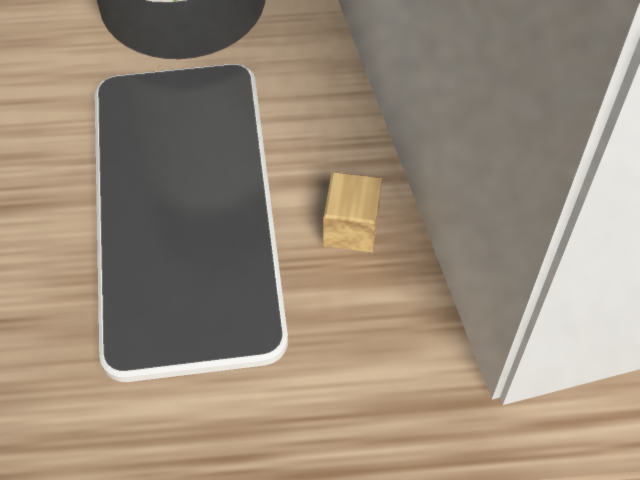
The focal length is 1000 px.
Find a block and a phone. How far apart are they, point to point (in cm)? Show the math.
Block: pixel (352, 211), depth ≈ 42.5 cm
Phone: pixel (184, 226), depth ≈ 44.2 cm
Difference in the image plane ≈ 7.4 cm
Depth difference = 44.2 − 42.5 = 1.7 cm
Total distance = √(difference in the image plane² + depth difference²) = √(7.4² + 1.7²) = 7.6 cm
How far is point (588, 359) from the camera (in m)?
0.389
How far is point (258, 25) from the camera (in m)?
0.516
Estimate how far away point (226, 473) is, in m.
0.392
